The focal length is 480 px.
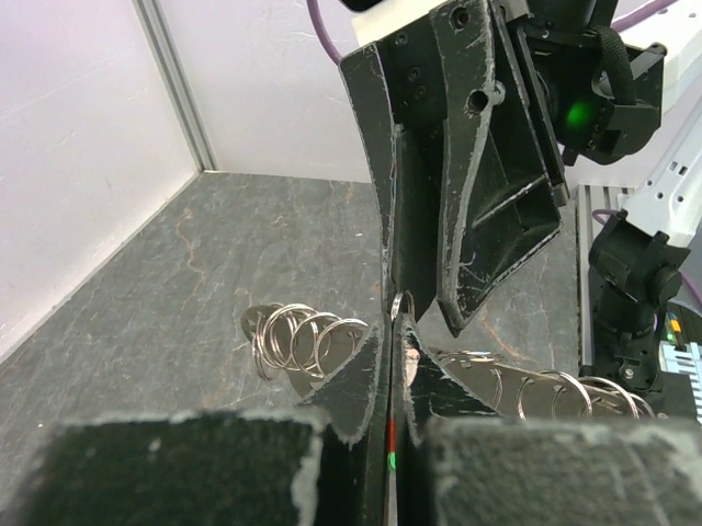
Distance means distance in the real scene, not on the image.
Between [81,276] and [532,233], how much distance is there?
0.749 metres

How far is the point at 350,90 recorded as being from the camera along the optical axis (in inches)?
7.92

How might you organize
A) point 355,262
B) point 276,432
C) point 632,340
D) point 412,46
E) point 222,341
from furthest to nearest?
point 355,262 > point 222,341 > point 632,340 > point 412,46 > point 276,432

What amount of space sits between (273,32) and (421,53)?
683 millimetres

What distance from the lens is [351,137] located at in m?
0.863

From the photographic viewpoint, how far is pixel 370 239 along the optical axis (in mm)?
740

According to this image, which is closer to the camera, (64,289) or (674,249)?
(674,249)

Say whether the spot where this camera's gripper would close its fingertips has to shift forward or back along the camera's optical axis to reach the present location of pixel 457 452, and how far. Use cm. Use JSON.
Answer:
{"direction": "back", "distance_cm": 11.7}

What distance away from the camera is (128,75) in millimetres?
817

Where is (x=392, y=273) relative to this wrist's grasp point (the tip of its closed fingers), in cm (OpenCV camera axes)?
(0.1, -1.5, 1.6)

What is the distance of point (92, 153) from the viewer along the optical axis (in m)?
0.775

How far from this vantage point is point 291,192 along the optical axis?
0.874 metres

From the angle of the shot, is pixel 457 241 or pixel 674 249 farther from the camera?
pixel 674 249

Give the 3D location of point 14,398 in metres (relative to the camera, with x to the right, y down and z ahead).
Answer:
(-0.396, 0.161, 0.601)

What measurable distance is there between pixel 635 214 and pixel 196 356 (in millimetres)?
529

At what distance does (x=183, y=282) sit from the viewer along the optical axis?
0.722m

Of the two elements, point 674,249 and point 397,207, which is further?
point 674,249

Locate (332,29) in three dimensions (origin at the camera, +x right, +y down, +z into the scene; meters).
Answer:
(-0.027, -0.369, 0.751)

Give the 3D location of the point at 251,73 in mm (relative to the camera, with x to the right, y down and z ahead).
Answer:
(-172, -332, 851)

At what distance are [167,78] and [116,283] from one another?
1.291 feet

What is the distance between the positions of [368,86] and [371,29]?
0.085 feet

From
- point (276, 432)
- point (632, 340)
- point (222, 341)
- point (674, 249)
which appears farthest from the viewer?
point (222, 341)

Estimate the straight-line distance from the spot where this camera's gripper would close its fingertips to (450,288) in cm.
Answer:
2.4

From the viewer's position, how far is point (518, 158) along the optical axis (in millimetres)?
184

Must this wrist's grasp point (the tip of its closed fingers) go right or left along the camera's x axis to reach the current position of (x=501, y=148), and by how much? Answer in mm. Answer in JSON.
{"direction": "right", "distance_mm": 47}

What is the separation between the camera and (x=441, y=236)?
0.160 meters

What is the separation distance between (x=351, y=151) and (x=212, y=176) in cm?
28.1
